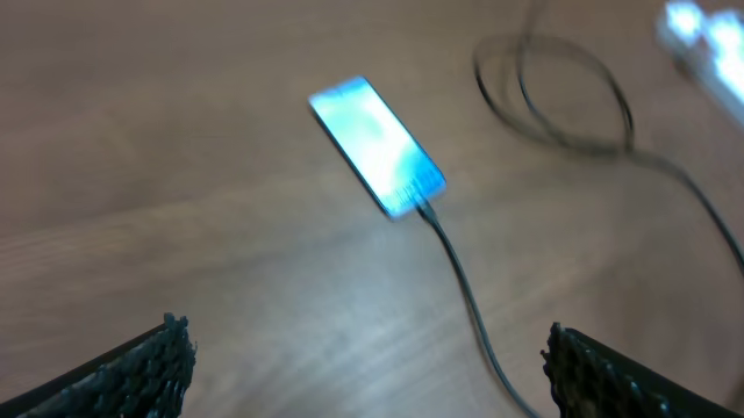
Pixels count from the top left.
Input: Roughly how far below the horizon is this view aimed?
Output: 63°
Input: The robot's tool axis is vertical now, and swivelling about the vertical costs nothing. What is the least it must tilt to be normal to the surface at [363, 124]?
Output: 1°
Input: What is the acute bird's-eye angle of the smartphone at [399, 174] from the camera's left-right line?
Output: 57°
